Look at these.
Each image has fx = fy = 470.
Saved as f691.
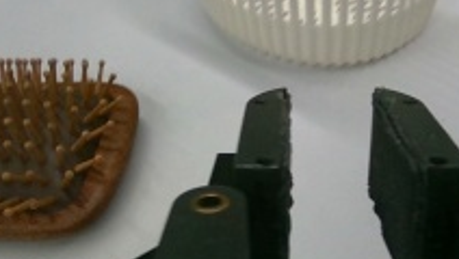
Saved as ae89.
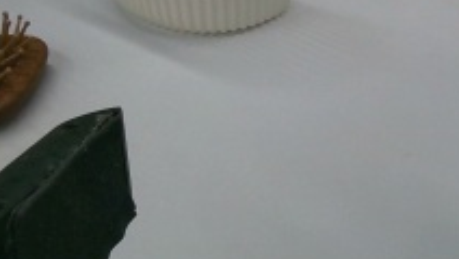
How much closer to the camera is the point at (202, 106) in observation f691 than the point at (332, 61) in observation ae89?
5.6 cm

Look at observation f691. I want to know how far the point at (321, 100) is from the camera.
23.1 cm

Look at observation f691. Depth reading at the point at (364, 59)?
23.8 cm

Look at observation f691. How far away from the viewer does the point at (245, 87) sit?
24.5 cm

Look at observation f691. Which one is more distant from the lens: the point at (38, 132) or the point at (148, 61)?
The point at (148, 61)

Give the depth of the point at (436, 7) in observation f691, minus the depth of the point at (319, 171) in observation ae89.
4.6 cm

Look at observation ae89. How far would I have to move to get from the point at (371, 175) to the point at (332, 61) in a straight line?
10.0 cm

